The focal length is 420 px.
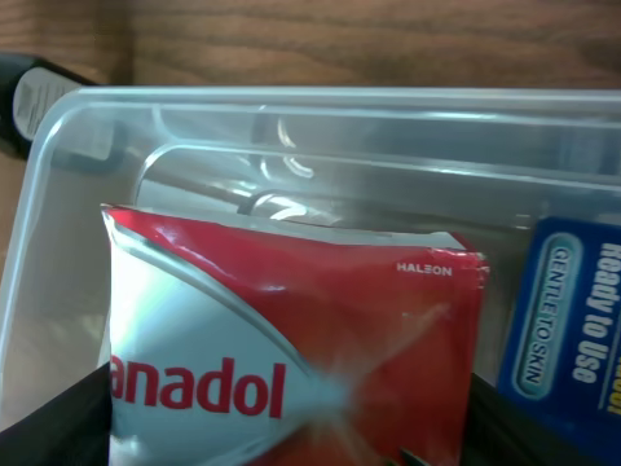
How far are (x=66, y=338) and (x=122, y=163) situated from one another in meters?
0.06

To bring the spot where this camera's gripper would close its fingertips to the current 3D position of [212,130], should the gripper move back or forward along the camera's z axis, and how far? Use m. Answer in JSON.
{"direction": "forward", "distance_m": 0.023}

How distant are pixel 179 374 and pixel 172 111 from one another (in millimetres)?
69

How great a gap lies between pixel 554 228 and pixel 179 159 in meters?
0.12

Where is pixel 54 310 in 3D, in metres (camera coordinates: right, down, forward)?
(-0.082, 0.025, 0.129)

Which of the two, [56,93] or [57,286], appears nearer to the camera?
[57,286]

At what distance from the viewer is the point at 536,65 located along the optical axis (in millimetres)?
157

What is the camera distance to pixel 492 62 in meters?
0.16

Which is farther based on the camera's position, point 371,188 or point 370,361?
point 371,188

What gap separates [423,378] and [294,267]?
2.7cm

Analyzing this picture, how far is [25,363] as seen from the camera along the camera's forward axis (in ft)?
0.40

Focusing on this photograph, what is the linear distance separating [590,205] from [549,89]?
52mm

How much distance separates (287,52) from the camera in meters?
0.20

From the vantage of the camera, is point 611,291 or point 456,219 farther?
point 456,219

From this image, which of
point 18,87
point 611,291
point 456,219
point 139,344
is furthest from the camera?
point 18,87

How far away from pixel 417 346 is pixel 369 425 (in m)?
0.01

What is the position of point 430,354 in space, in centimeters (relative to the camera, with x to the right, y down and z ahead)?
(1.9, 1.9, 6.8)

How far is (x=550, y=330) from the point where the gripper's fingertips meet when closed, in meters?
0.08

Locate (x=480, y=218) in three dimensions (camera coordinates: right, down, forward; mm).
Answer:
(62, -5, 156)

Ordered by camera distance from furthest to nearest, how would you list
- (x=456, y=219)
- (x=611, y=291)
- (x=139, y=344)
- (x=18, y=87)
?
(x=18, y=87), (x=456, y=219), (x=611, y=291), (x=139, y=344)

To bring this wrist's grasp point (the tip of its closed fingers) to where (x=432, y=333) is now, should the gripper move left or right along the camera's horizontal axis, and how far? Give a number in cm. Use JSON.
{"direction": "right", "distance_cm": 2.5}

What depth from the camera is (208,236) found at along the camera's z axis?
0.07 meters

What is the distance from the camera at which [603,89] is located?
5.79 inches

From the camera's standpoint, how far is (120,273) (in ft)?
0.22

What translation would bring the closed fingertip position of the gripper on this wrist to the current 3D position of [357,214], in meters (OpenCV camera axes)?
(0.026, -0.042, 0.083)

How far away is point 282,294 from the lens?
0.07 m

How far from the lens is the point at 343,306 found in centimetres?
6.7
